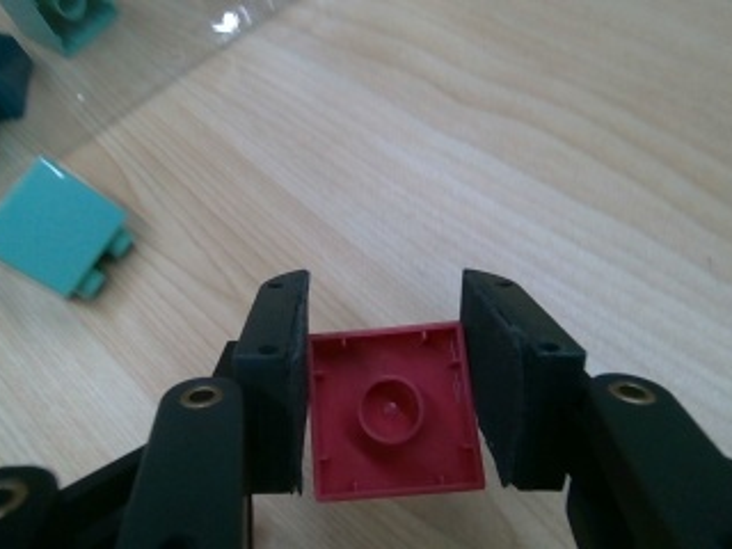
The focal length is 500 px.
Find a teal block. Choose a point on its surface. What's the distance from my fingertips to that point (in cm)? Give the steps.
Where the fingertips would meet: at (381, 303), depth ≈ 11.2 cm
Teal block: at (51, 232), depth ≈ 14.4 cm
Forward = object depth - fingertip depth = 14.4 - 11.2 = 3.2 cm
Right of the fingertips ≈ -9.3 cm
Down from the fingertips ≈ -1.9 cm
Straight-line distance = sqrt(forward^2 + right^2 + down^2) = sqrt(3.2^2 + (-9.3)^2 + (-1.9)^2) = 10.0 cm
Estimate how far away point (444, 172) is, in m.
0.169
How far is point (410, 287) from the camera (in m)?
0.152
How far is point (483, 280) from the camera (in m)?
0.095
